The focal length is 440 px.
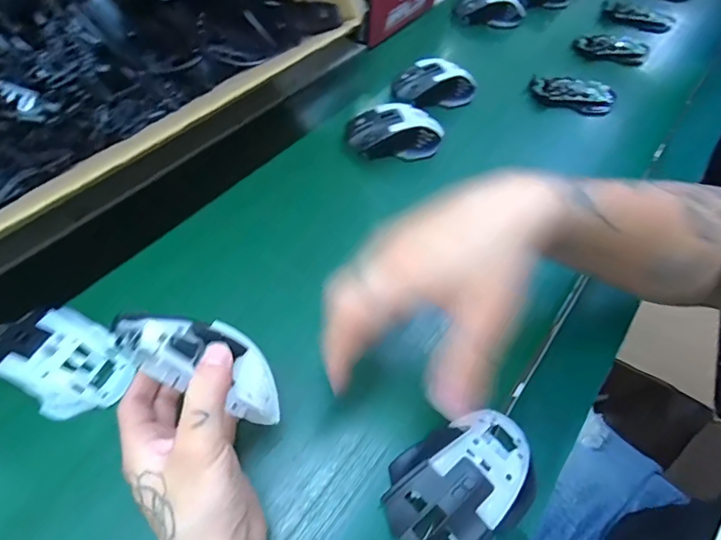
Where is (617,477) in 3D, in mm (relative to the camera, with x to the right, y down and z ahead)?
(249, 202, 442)

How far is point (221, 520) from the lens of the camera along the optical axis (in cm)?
22.0

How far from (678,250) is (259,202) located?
0.380m

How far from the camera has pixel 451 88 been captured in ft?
1.843

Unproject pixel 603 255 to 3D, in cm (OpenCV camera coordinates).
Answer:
(16.3, -1.0, 30.5)

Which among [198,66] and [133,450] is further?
[198,66]

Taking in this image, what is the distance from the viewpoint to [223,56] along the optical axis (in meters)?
0.453

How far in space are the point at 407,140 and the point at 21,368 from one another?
15.99 inches

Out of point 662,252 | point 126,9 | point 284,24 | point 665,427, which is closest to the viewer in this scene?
point 662,252

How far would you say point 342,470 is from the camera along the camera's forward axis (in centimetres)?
31.3

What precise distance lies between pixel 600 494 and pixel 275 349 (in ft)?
1.143

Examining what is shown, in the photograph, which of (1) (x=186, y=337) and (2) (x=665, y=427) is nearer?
(1) (x=186, y=337)

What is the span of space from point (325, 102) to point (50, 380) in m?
0.454

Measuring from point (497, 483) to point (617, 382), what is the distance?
48.8 cm

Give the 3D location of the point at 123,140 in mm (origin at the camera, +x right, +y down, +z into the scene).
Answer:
(-206, -113, 377)

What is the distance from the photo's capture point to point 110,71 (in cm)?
38.8

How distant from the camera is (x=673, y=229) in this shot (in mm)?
294

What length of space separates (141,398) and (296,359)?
0.227 meters

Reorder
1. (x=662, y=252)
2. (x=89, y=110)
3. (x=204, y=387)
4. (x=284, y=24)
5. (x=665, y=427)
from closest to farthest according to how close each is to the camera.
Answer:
(x=204, y=387)
(x=662, y=252)
(x=89, y=110)
(x=284, y=24)
(x=665, y=427)

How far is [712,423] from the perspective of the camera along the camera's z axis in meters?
0.510

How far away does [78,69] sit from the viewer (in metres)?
0.366

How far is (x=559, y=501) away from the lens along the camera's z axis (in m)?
0.433
